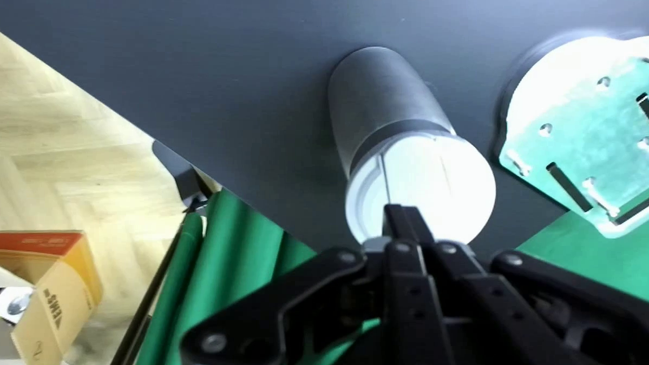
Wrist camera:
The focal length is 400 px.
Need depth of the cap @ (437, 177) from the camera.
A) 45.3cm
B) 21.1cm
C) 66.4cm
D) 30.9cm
B
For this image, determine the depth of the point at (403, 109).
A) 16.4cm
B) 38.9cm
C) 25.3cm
C
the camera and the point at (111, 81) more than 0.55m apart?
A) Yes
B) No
B
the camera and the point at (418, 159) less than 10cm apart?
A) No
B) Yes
A
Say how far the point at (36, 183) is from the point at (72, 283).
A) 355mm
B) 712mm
A
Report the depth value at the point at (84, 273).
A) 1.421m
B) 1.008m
A
